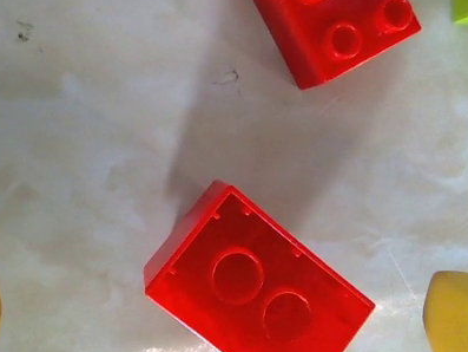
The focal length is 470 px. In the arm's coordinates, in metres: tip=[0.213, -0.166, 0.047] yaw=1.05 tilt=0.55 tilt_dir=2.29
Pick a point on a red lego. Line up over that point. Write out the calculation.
Red lego: pixel (230, 273)
Spot straight below the gripper: (198, 273)
Offset right in the image: about 0.008 m
Offset up in the image: about 0.000 m
Image right, in the arm's axes = (cos(yaw), sin(yaw)) = (cos(1.05), sin(1.05)) = (0.498, 0.867)
Image up, in the arm's axes = (-sin(yaw), cos(yaw)) = (-0.867, 0.498)
Move = offset right * image right + offset up * image up = 0.008 * (0.498, 0.867) + 0.000 * (-0.867, 0.498) = (0.004, 0.007) m
Target = tip + move = (0.213, -0.166) + (0.004, 0.007) = (0.217, -0.159) m
Length of the move = sqrt(0.004^2 + 0.007^2) = 0.008 m
Lined up before the move (within 0.02 m)? 0.008 < 0.02, so yes
